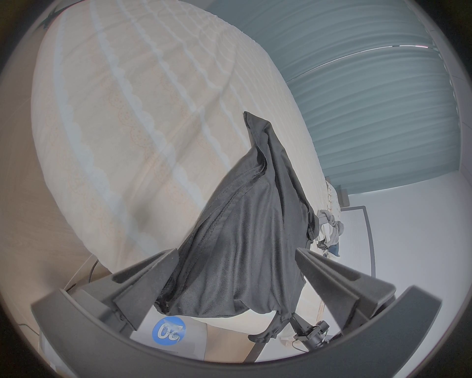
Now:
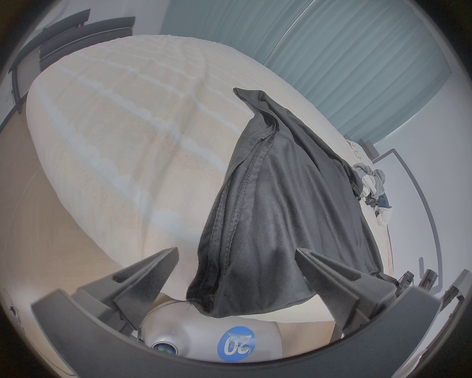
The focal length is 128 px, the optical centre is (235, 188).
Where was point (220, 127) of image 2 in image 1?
[214, 159]
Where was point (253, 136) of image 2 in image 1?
[238, 179]
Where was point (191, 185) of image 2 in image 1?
[171, 217]
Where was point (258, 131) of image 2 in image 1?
[246, 172]
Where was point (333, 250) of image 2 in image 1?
[266, 284]
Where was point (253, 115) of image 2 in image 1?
[249, 148]
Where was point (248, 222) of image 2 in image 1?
[206, 255]
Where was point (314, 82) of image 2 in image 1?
[322, 119]
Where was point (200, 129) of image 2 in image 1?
[195, 159]
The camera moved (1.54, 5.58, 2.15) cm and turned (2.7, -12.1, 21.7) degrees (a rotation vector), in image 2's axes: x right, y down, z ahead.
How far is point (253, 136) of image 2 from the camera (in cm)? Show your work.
Same point in image 1: (238, 179)
Lens distortion: small
Corrected for the turn = (238, 179) rotated by (-2.7, 12.1, -21.7) degrees = (262, 179)
Parallax in y = 179 - 136 = 43 px
Pixels from centre = 179 - 188 = -9 px
Depth = (focal length * move down - pixels from centre * move ahead) / parallax = (128 * 5.58 - (-9) * 2.15) / 43 = (714.24 - (-19.35)) / 43 = 733.59 / 43 = 17.1 cm
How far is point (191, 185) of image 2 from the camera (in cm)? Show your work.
Same point in image 1: (171, 217)
Lens distortion: small
Corrected for the turn = (171, 217) rotated by (-2.7, 12.1, -21.7) degrees = (216, 237)
Parallax in y = 237 - 185 = 52 px
Pixels from centre = 237 - 188 = 49 px
Depth = (focal length * move down - pixels from centre * move ahead) / parallax = (128 * 5.58 - 49 * 2.15) / 52 = (714.24 - 105.35) / 52 = 608.89 / 52 = 11.7 cm
